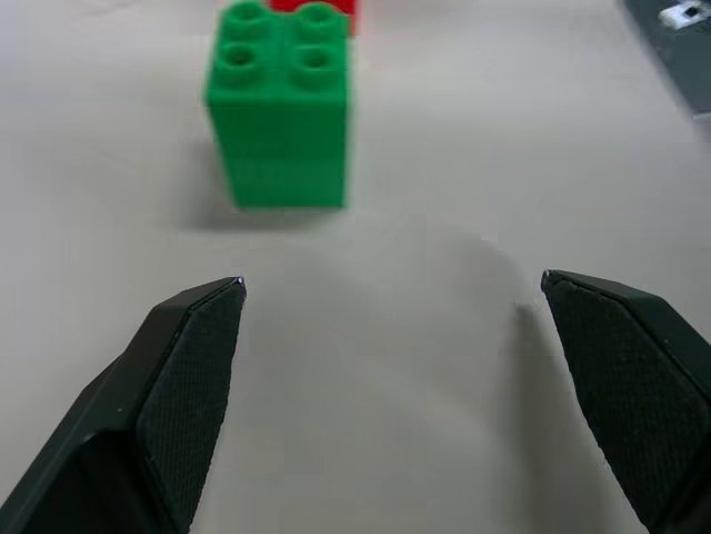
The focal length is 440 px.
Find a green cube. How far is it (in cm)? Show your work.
Location: (278, 83)
Edge pixels: (208, 104), (348, 104)
Apparent size = 348 - 208 = 140 px
Physical size ~ 3.0 cm
Distance = focal length * physical size / apparent size = 440 * 3.0 / 140 = 9.4 cm
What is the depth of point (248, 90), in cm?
9.3
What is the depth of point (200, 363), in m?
0.074
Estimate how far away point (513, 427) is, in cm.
9.1
